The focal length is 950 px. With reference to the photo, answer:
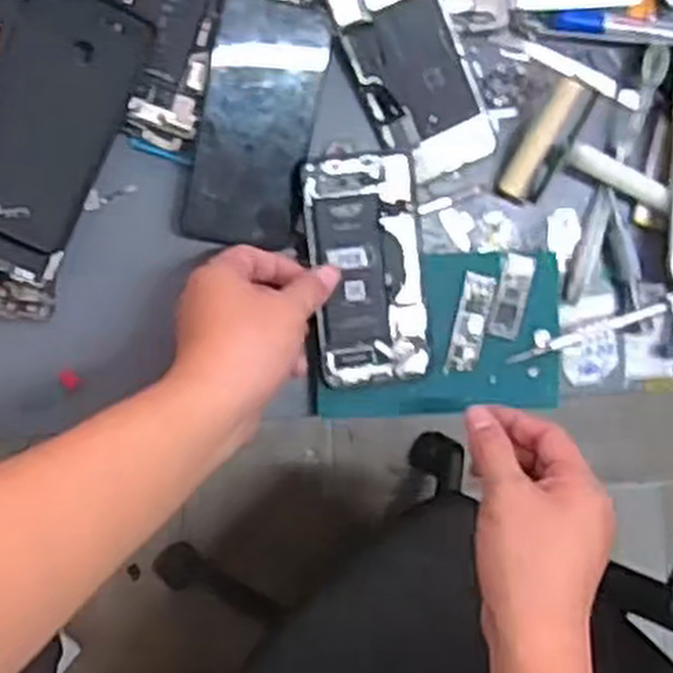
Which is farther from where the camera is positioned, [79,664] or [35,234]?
[79,664]

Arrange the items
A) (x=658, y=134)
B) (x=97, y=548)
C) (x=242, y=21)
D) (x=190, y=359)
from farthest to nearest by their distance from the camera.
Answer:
(x=658, y=134)
(x=242, y=21)
(x=190, y=359)
(x=97, y=548)

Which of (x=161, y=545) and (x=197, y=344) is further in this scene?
(x=161, y=545)

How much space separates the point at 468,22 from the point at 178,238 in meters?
0.234

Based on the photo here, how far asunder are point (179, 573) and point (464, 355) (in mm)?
807

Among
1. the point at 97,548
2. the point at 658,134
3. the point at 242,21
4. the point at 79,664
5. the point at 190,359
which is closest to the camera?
the point at 97,548

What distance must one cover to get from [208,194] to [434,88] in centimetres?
16.2

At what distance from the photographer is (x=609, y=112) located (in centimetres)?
65.0

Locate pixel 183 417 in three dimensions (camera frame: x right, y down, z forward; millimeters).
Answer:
(-75, 39, 461)

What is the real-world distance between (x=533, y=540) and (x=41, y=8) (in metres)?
0.411

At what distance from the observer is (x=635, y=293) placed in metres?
0.655

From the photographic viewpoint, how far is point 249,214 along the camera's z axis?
23.45 inches

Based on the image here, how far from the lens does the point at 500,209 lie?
64.3 centimetres

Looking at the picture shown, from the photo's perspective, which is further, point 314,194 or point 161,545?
point 161,545

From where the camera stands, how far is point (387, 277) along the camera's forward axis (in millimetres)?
612

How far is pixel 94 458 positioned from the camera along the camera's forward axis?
434 millimetres

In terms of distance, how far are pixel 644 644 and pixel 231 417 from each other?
767mm

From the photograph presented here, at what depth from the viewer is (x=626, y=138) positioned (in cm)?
64.3

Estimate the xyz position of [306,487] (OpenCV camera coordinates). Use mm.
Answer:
(-44, 213, 1341)

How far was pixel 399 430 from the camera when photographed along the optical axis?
1393 mm

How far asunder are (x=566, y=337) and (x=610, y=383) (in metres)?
0.061

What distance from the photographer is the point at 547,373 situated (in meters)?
0.636

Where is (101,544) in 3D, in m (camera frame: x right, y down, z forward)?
(-0.107, 0.094, 0.429)
